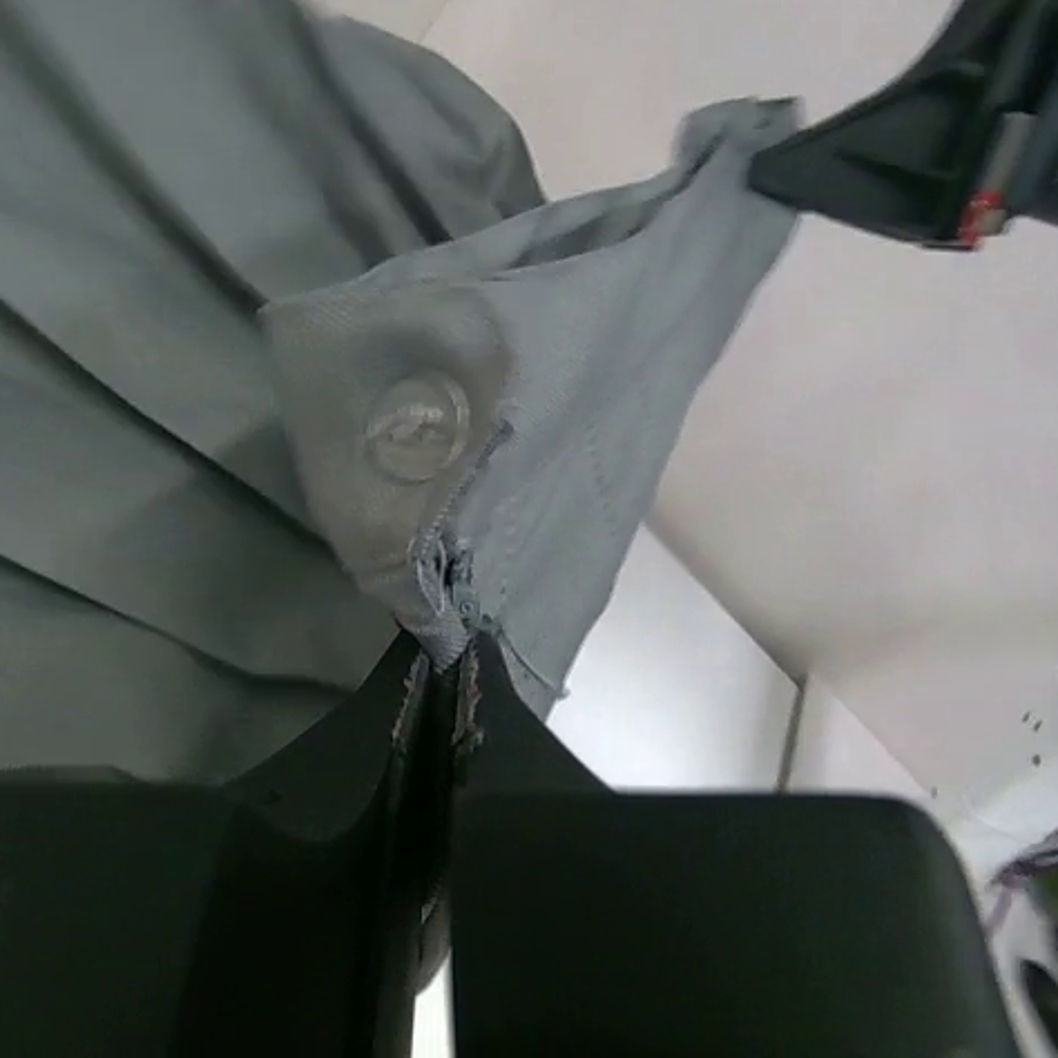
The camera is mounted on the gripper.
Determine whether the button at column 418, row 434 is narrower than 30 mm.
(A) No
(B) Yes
B

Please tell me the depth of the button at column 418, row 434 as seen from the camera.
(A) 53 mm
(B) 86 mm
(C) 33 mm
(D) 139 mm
D

